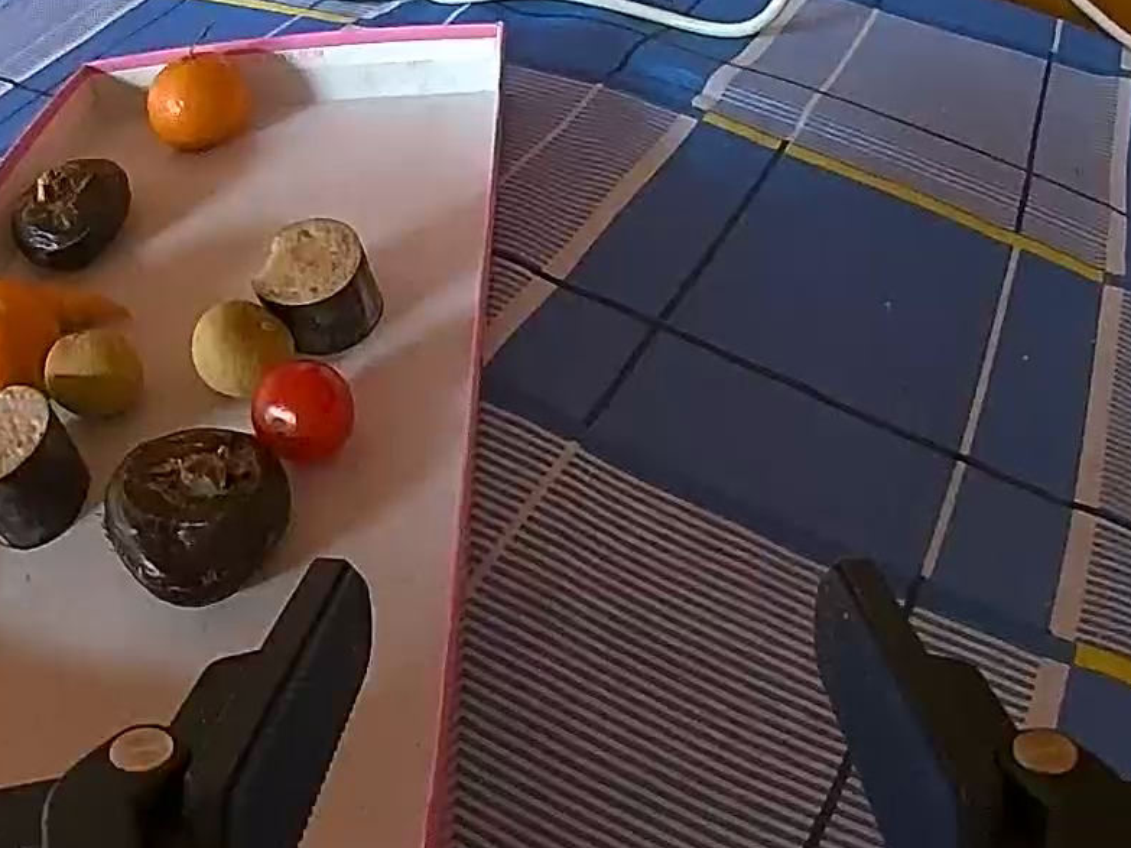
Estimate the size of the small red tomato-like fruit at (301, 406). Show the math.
Actual span ≈ 2.5 cm
Endpoints: (301, 357), (301, 464)
Span in the image = 464 - 357 = 107 px
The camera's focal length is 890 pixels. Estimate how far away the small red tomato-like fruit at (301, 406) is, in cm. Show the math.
Distance = focal length × actual span / span in the image = 890 × 2.5 / 107 = 20.8 cm
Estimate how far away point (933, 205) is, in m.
0.30
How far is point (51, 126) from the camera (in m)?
0.30
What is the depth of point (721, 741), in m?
0.17
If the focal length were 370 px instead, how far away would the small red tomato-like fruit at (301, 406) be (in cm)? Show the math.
Distance = focal length × actual span / span in the image = 370 × 2.5 / 107 = 8.6 cm
